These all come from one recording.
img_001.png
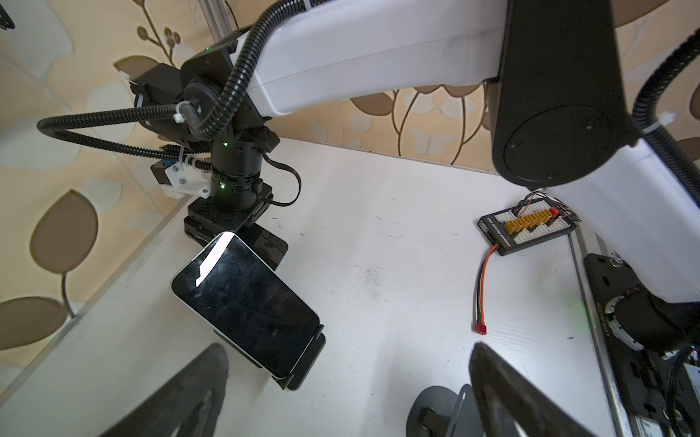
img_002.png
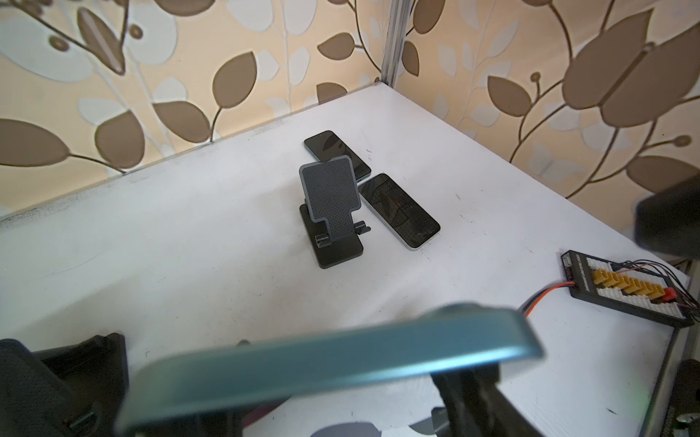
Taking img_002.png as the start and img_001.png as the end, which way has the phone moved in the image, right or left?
Left.
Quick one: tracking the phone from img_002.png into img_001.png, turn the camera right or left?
Left.
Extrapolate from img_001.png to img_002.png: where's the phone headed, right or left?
Right.
